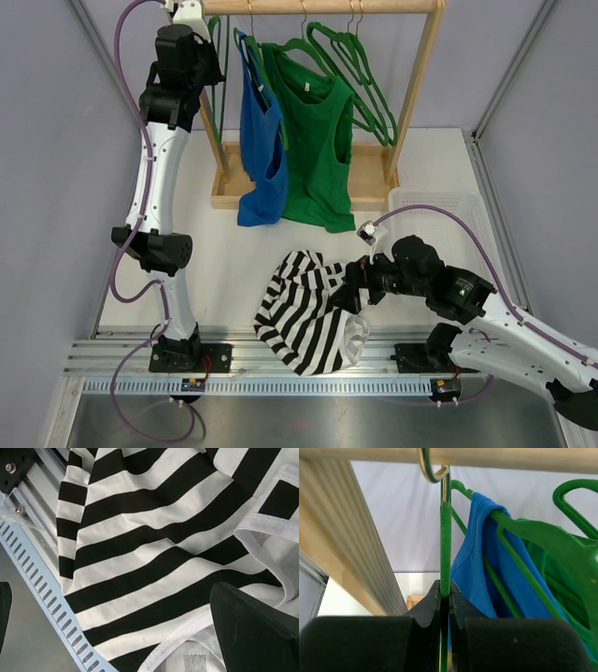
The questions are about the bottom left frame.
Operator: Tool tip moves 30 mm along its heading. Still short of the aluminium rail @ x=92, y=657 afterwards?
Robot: yep
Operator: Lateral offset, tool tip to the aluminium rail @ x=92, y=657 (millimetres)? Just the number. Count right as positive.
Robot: -21
